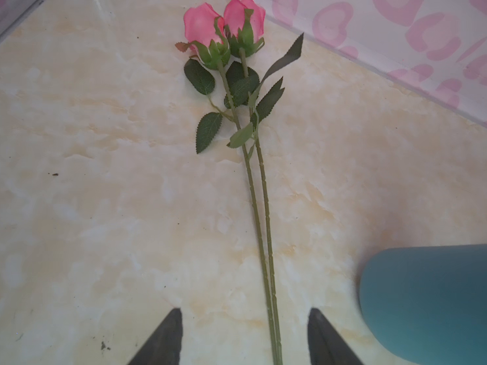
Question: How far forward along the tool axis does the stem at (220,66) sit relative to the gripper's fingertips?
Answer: roughly 21.5 centimetres

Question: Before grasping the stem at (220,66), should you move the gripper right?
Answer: no

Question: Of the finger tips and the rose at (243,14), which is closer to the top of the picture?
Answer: the rose at (243,14)

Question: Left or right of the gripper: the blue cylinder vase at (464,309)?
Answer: right

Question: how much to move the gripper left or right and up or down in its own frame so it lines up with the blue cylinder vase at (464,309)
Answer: right by 14.2 centimetres, then down by 3.6 centimetres

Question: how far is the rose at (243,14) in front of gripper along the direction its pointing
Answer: roughly 22.8 centimetres

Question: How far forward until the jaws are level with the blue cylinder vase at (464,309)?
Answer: roughly 3.2 centimetres

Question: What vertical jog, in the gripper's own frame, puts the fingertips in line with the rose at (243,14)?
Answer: up by 14.5 centimetres

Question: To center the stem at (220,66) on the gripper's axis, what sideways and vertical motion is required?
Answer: left by 2.2 centimetres, then up by 9.9 centimetres

